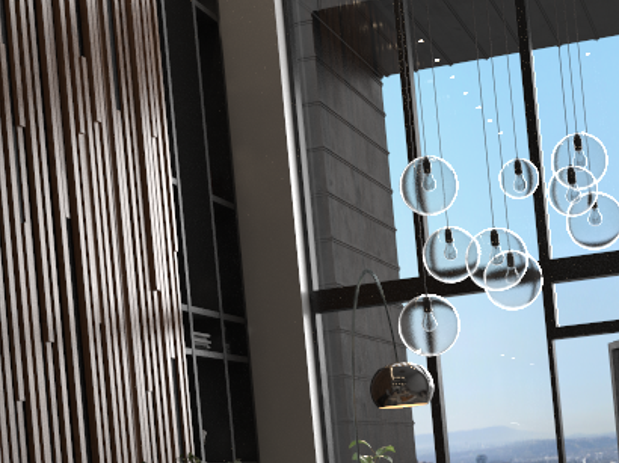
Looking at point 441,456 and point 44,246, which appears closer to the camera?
point 44,246

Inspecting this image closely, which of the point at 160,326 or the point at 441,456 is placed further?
the point at 441,456

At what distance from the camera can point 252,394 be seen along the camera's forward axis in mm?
9374

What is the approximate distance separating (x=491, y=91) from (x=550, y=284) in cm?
144

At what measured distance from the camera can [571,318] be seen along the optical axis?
900 cm

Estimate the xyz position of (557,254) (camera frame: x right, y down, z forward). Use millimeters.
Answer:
(1709, 152, 9098)

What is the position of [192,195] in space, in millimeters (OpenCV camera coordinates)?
(-791, -231, 9244)

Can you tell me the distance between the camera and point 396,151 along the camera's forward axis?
9.60 metres

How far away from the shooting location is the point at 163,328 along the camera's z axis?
25.5ft

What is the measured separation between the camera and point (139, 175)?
25.6 ft

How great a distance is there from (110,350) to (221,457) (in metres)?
2.05

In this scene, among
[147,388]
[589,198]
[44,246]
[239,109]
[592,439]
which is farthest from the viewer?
[592,439]

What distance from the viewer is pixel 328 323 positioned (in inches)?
377

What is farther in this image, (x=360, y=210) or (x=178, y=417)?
(x=360, y=210)

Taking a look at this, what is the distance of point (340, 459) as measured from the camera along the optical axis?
940 centimetres

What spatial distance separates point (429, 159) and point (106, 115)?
2676mm

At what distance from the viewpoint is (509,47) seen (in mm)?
9431

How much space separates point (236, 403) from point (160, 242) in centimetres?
187

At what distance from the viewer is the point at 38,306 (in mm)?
6544

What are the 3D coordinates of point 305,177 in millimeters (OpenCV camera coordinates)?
(-21, -379, 9751)

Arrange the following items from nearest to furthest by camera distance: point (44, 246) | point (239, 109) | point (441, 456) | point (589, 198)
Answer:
1. point (589, 198)
2. point (44, 246)
3. point (441, 456)
4. point (239, 109)

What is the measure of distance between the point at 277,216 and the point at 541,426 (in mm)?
2384

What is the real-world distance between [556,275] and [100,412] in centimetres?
350
